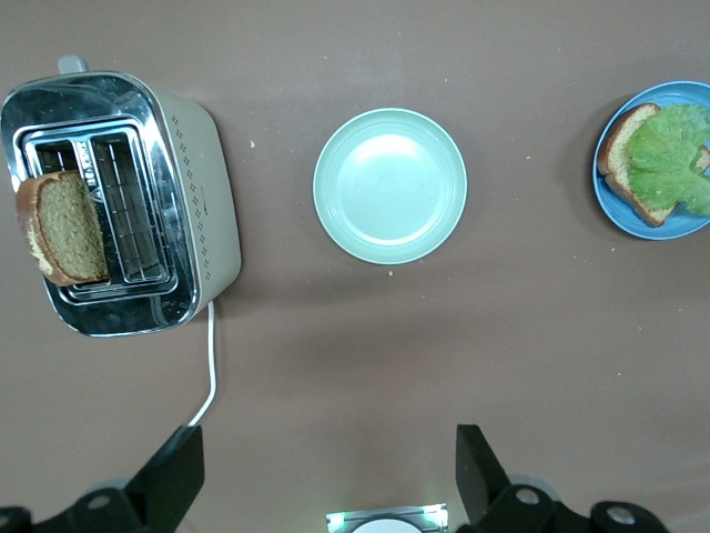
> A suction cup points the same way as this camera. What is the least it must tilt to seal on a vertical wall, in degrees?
78°
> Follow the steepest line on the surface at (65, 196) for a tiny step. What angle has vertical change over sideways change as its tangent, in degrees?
76°
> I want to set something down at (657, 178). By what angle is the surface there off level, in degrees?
22°
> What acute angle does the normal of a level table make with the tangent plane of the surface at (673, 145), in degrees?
80°
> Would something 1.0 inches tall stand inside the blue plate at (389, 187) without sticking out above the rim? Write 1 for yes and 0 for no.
0
